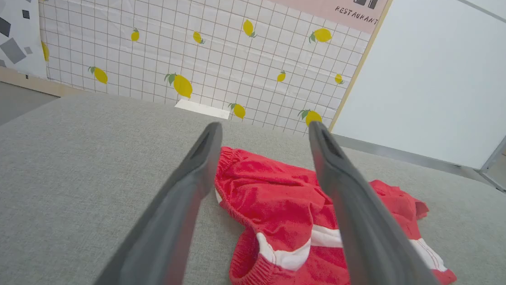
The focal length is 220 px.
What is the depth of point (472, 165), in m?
1.30
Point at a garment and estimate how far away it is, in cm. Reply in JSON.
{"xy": [272, 197], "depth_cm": 24.2}
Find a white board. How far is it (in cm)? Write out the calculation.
Position in the image: (449, 84)
Opposite edges: (416, 153), (483, 13)
Size in the image = sqrt((483 - 416)^2 + (153 - 13)^2) = 155 px
Actual size: about 75.3 cm
Distance from the camera = focal length * actual size / size in the image = 220 * 75.3 / 155 = 106.9 cm
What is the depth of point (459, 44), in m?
1.00
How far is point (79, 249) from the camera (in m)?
0.18
